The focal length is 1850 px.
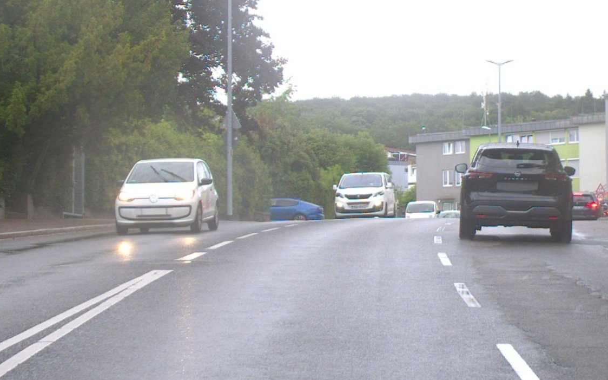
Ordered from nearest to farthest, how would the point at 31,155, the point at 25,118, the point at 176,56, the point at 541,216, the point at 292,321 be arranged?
1. the point at 292,321
2. the point at 541,216
3. the point at 25,118
4. the point at 31,155
5. the point at 176,56

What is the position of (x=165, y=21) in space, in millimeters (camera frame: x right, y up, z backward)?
(-3570, 4315, -47708)

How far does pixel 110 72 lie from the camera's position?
145 ft

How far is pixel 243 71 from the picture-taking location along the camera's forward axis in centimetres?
7027

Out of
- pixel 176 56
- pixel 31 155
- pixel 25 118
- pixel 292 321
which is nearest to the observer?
pixel 292 321

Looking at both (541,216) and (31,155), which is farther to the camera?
(31,155)

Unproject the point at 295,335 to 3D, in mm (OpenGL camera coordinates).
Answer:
(-61, -1055, -13584)

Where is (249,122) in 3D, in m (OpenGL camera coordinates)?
(-2.17, 2.70, -74.18)

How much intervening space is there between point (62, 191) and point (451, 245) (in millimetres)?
25043

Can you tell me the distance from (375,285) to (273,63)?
53.9 metres

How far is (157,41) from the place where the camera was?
45828mm

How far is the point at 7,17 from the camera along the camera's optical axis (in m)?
44.8

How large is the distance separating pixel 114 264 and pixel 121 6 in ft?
80.7

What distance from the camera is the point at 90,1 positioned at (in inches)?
1776

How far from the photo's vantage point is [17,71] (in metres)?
44.5

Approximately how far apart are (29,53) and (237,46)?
1315 inches

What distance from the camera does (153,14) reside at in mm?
47896

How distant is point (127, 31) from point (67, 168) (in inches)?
201

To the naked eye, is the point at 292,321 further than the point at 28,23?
No

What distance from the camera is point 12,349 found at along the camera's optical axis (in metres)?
12.5

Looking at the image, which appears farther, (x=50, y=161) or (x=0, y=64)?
(x=50, y=161)

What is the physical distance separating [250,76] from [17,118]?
26.4 meters

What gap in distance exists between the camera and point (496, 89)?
29.1 m
